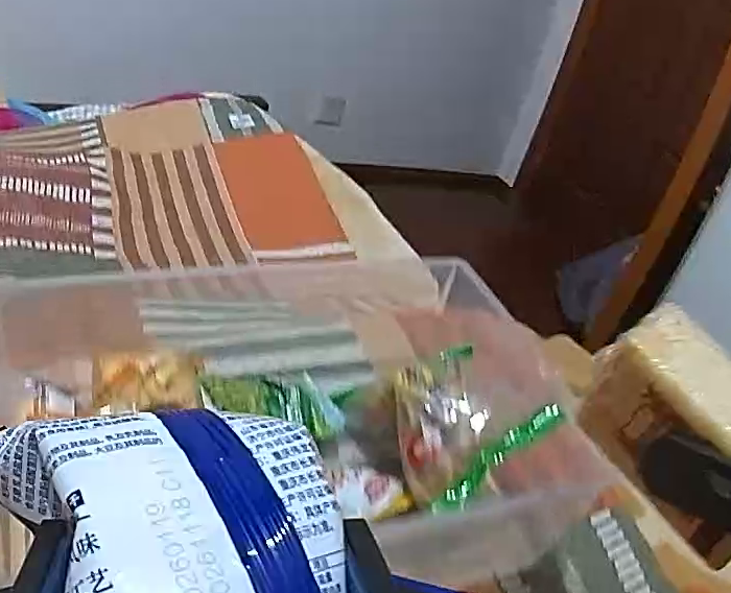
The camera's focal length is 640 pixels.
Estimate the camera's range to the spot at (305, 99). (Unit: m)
About 1.83 meters
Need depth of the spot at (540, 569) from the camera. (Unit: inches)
About 11 inches
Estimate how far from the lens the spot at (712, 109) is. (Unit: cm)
About 112 centimeters
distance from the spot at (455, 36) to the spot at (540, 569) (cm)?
About 195 centimeters
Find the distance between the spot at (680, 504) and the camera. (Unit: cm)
About 16 centimeters
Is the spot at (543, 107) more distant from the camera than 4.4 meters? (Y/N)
N
